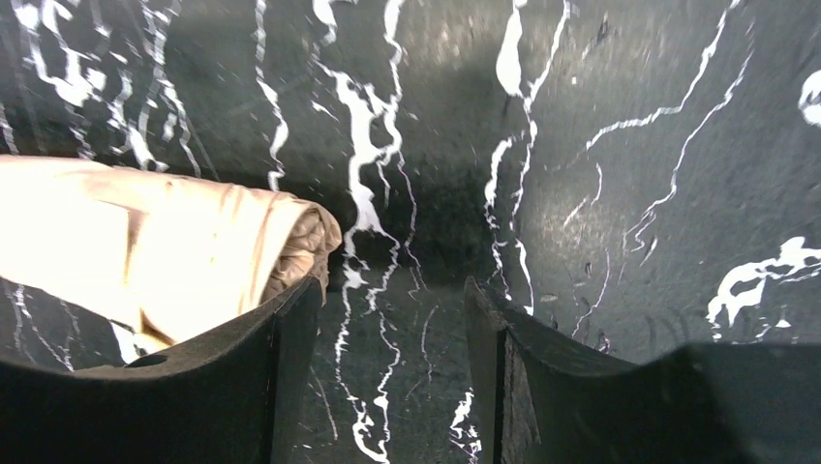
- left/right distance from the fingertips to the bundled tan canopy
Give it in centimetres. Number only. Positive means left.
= 7.9
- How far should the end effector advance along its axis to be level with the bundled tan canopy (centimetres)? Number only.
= 1.0
